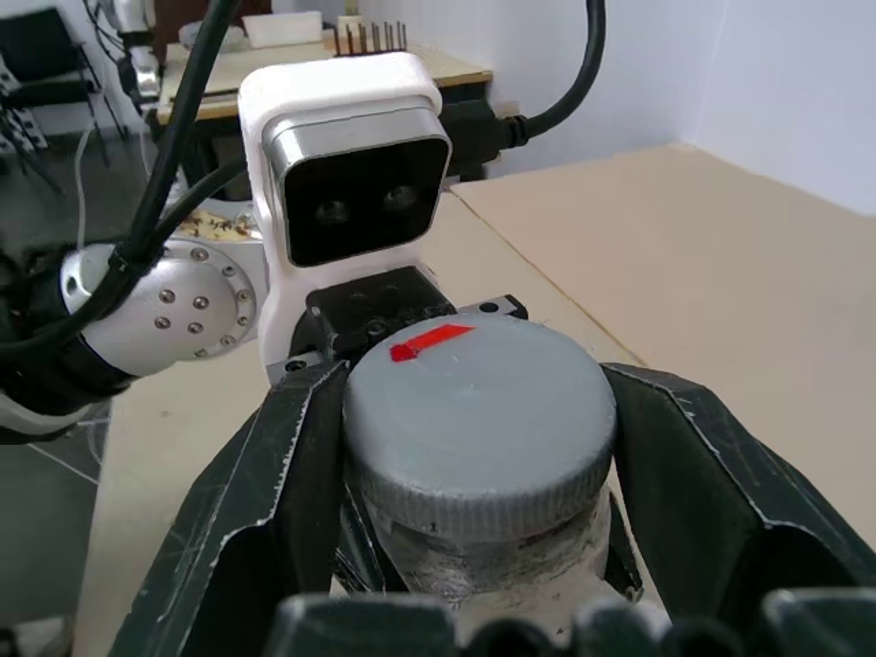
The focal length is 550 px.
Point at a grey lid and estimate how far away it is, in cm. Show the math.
Location: (479, 437)
Edge pixels: (345, 427), (615, 427)
Apparent span = 615 - 345 = 270 px
Real span ≈ 4.3 cm
Distance = focal length * real span / apparent span = 550 * 4.3 / 270 = 8.8 cm
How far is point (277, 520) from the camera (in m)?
0.06
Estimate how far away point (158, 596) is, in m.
0.06
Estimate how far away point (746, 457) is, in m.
0.07
